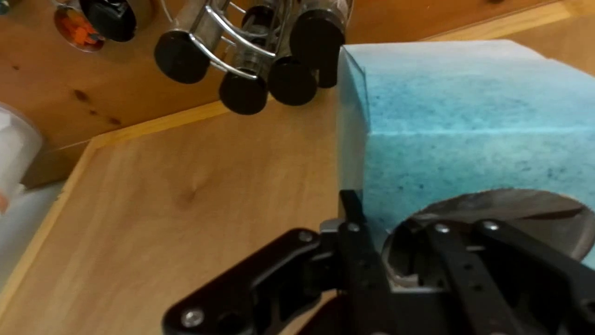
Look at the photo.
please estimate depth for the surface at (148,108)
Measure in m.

0.660

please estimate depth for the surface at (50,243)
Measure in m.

0.577

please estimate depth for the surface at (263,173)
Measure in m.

0.484

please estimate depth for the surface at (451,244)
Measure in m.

0.111

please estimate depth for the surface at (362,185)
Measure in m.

0.140

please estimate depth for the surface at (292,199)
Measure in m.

0.436

